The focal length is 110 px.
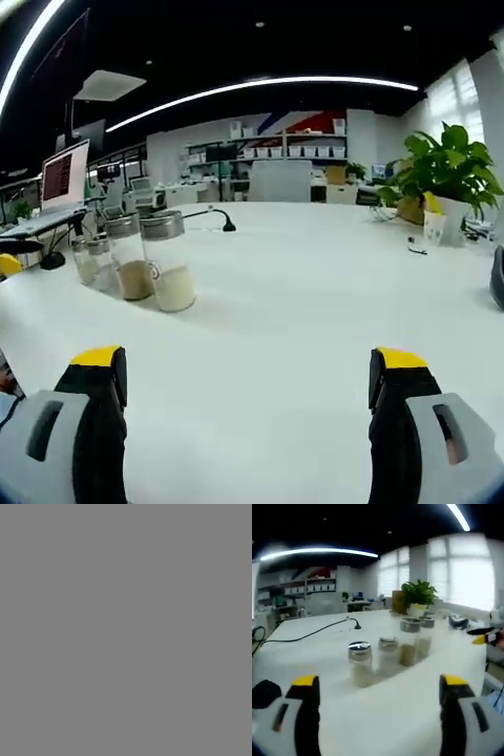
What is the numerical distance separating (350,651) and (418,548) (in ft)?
11.133

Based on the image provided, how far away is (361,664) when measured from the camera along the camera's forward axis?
0.192m

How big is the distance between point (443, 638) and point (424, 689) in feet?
1.292

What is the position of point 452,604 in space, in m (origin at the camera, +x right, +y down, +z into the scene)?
(1.650, -0.547, 1.967)

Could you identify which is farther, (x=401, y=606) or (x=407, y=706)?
(x=401, y=606)

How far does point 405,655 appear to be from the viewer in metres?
0.276

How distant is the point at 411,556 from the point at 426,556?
549mm

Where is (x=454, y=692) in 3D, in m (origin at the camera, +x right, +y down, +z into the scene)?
(0.064, 0.053, 0.064)

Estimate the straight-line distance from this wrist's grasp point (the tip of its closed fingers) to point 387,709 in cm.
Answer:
9.6

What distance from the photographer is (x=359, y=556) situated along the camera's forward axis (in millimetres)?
4295

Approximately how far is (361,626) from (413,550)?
3.181 metres

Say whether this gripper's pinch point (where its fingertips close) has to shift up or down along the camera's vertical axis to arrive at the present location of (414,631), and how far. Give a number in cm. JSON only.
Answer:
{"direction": "up", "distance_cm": 4.6}

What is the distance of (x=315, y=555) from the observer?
3513 mm

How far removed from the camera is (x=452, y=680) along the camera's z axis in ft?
0.271

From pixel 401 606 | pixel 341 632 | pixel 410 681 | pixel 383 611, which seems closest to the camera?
pixel 410 681

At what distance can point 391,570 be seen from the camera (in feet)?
11.435

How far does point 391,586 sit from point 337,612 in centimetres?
280.3

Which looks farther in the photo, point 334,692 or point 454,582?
point 454,582

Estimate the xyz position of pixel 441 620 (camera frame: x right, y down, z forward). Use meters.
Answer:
(0.626, -0.089, 0.946)

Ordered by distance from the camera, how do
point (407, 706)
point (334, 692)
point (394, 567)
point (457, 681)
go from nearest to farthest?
point (457, 681), point (407, 706), point (334, 692), point (394, 567)

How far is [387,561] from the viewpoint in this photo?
359.0cm

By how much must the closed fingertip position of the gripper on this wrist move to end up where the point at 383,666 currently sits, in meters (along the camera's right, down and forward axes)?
(0.012, 0.037, 0.121)

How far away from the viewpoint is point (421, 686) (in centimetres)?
20.4

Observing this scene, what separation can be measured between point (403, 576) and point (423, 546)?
3.841 feet

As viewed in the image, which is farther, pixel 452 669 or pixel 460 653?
pixel 460 653

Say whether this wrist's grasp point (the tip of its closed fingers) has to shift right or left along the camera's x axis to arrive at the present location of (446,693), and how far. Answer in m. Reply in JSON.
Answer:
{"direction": "right", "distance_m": 0.058}

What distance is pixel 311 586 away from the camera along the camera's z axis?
12.916ft
